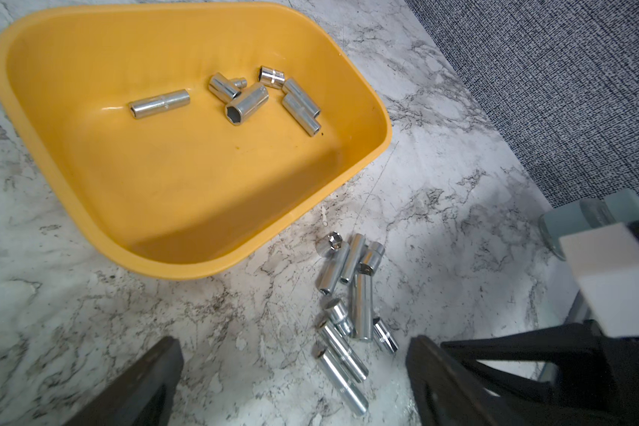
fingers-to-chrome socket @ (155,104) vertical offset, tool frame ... Up 0.064 metres
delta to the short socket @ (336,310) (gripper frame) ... Right 0.035 metres / down 0.065 metres / forward 0.073 metres
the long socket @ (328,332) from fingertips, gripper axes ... Right 0.027 metres / down 0.070 metres / forward 0.060 metres
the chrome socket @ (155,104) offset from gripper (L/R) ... Left 0.102 metres
